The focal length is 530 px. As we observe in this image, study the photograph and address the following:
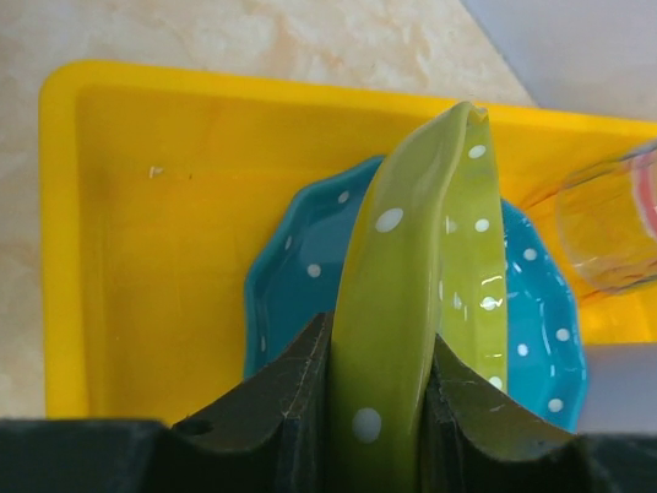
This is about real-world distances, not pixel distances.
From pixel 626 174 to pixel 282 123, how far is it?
18.1 cm

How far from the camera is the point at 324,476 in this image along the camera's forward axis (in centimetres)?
10.4

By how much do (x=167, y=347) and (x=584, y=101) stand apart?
1.073 ft

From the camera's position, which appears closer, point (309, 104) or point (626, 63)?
point (309, 104)

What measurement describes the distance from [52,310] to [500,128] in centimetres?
22.5

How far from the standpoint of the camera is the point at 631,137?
313 mm

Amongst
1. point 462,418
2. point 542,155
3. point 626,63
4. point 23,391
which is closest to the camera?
point 462,418

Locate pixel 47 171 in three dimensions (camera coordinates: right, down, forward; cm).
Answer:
(-9.6, -2.6, 19.0)

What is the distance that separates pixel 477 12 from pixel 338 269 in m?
0.257

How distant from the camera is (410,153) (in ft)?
0.420

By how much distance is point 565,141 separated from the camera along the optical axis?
30.4cm

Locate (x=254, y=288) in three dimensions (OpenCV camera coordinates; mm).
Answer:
(-32, 19, 236)

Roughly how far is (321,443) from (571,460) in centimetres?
7.4

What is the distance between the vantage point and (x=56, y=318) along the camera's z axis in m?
0.177

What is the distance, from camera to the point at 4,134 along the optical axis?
0.248 m

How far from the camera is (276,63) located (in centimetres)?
31.0

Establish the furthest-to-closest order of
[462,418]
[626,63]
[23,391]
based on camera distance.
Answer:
[626,63] → [23,391] → [462,418]

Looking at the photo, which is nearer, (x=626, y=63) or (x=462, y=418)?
(x=462, y=418)

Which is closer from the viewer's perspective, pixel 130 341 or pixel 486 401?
pixel 486 401

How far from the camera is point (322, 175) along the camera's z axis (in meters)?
0.292

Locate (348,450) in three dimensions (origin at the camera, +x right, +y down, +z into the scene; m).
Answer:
(0.004, 0.039, 0.101)

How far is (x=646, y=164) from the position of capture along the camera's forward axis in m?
0.260

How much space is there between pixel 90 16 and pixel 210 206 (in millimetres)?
116
